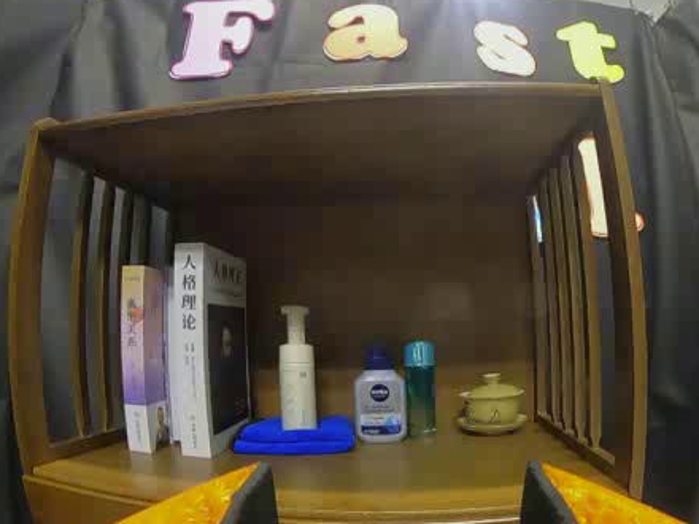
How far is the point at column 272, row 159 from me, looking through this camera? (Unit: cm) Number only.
61.2
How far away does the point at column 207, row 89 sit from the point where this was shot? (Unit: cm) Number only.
120.8
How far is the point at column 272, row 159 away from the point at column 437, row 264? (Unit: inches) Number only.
13.2
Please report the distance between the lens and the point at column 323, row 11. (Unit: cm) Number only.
123.5
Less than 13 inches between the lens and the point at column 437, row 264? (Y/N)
N
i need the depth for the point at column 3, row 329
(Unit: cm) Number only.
93.9
